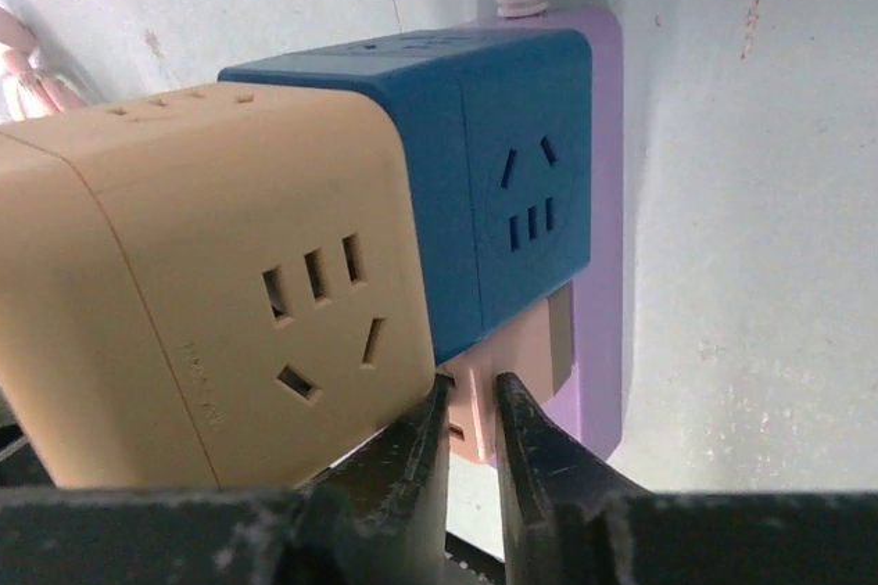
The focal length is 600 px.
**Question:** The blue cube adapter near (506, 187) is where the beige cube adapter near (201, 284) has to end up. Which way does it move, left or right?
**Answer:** Right

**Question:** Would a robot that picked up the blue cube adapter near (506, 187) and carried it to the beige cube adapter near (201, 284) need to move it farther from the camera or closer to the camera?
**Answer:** Closer

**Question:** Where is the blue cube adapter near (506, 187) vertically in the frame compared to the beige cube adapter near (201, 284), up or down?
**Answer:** Up

